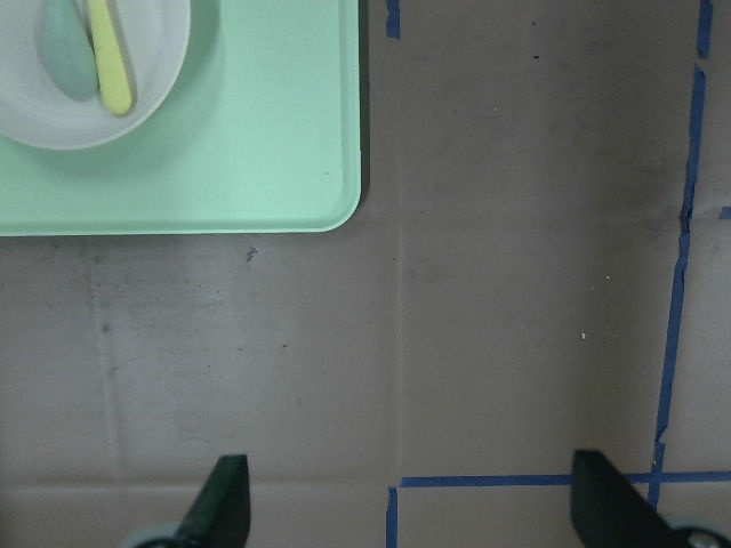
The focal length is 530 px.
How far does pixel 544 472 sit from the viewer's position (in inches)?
18.43

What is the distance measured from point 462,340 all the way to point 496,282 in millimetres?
56

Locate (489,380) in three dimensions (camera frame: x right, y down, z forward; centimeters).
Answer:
(10.4, 8.9, 45.0)

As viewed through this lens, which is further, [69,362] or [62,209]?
[69,362]

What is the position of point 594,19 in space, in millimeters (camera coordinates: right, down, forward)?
(169, -190, 393)

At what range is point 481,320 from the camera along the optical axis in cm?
43.9

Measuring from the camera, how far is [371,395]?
1.484 feet

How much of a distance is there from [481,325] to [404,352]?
0.067 m

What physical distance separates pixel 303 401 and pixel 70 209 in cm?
24.3

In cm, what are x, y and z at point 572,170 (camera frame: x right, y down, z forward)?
(16.1, -8.2, 41.5)

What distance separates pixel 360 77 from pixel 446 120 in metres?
0.073

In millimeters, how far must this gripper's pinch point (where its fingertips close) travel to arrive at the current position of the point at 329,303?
281

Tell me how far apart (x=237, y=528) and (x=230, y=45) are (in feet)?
1.177

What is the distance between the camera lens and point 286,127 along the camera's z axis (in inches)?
16.01

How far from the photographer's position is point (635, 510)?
11.3 centimetres

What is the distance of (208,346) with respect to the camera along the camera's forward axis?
0.443 m

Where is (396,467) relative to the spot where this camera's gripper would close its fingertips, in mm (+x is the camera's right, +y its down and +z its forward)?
(14, 111, 306)

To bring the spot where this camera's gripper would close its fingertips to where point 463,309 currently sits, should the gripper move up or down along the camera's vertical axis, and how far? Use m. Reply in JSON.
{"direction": "up", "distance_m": 0.030}

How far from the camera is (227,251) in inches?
16.80

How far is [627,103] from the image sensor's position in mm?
404

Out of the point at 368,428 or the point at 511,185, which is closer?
the point at 511,185

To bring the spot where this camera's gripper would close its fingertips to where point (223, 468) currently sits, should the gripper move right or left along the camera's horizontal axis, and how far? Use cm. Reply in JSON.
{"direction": "left", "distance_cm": 4.9}

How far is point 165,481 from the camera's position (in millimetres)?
468

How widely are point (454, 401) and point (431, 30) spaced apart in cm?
29.8

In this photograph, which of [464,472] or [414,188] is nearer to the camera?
[414,188]
